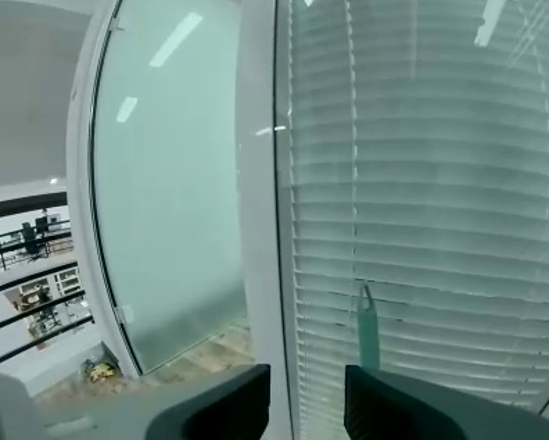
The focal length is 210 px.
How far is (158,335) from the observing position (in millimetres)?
960

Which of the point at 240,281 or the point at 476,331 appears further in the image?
the point at 240,281

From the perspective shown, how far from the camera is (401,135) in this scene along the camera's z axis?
0.198 metres

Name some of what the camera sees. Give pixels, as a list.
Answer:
- handle (366, 325)

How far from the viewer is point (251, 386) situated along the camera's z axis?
0.233 feet

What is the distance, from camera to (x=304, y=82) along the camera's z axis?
0.820 feet

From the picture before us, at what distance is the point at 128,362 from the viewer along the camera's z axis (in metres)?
0.828

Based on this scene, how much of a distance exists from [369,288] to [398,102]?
0.702 ft

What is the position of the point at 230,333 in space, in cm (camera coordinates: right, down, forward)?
(-31.0, 73.6, 125.6)

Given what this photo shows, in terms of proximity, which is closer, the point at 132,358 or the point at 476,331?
the point at 476,331

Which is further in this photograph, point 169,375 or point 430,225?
point 169,375

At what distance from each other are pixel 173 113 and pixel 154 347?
123.2 centimetres

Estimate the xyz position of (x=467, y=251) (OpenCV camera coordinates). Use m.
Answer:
(0.199, 0.024, 0.162)

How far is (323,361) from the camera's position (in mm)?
256

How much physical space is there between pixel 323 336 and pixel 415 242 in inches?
6.93

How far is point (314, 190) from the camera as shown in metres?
0.253

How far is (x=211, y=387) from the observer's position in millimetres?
60

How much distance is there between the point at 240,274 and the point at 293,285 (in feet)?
4.150
